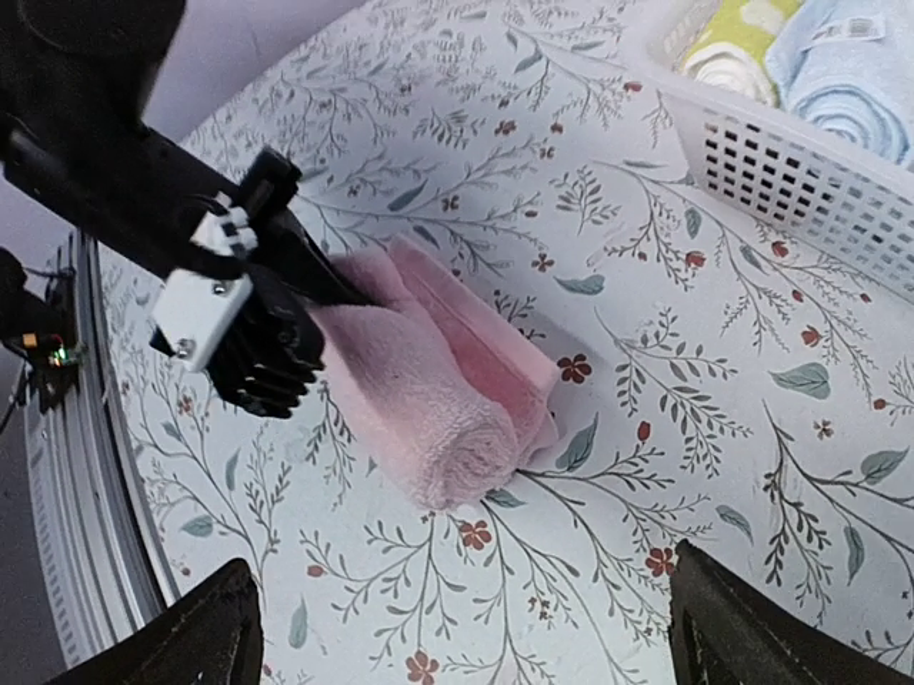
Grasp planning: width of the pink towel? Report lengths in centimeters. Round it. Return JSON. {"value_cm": 10}
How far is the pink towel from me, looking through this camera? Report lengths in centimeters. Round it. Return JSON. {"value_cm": 18}
